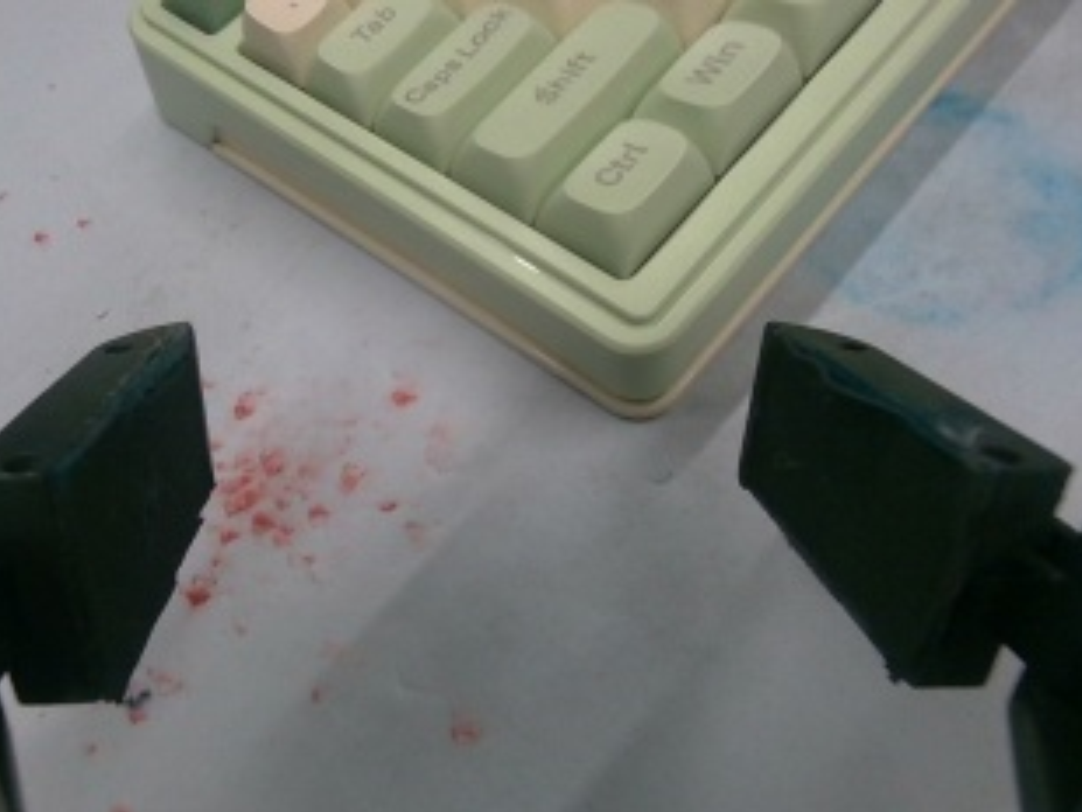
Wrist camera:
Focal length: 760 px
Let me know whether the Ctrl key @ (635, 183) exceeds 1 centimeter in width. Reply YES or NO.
YES

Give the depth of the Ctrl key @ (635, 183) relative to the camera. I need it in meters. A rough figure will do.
approx. 0.11 meters

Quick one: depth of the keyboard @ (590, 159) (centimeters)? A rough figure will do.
approx. 12 centimeters

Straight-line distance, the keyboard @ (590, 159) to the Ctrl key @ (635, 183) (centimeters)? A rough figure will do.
approx. 1 centimeter

